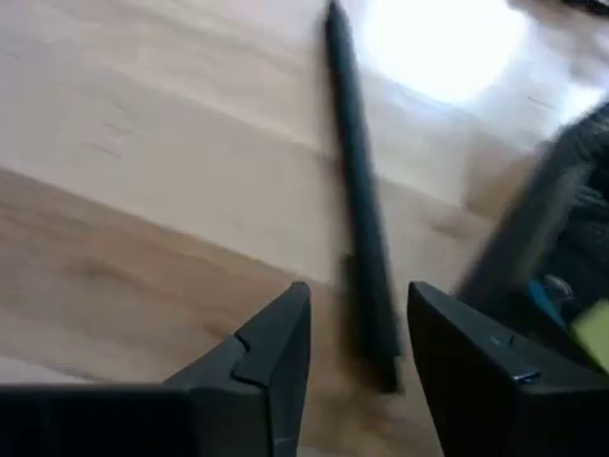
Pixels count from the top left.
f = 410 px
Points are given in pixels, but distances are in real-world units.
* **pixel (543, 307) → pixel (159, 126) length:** 12.9 cm
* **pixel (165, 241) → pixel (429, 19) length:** 14.5 cm
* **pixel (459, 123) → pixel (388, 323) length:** 8.7 cm
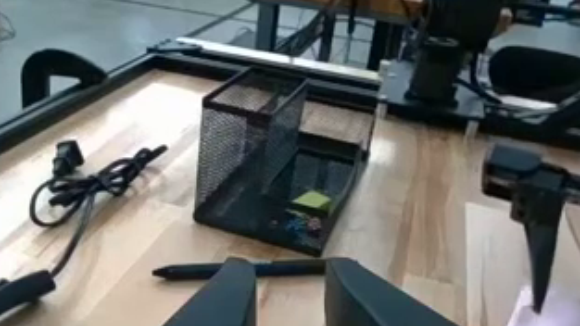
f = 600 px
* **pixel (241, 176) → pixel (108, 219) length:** 10.8 cm
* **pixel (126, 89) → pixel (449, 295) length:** 46.1 cm
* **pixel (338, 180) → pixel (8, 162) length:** 29.1 cm
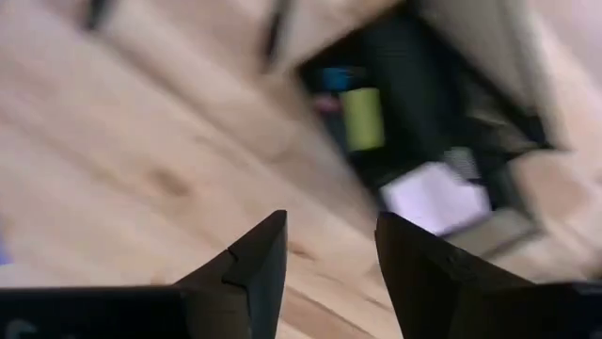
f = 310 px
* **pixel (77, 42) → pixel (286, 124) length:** 16.6 cm
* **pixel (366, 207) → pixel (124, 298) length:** 26.1 cm
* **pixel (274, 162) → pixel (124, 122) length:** 12.5 cm
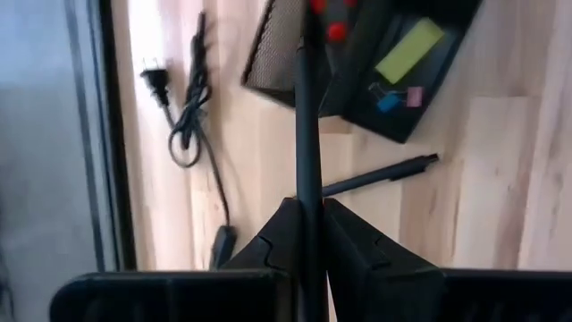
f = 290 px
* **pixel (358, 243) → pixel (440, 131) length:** 18.6 cm
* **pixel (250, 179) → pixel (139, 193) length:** 15.8 cm
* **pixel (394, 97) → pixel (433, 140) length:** 4.6 cm
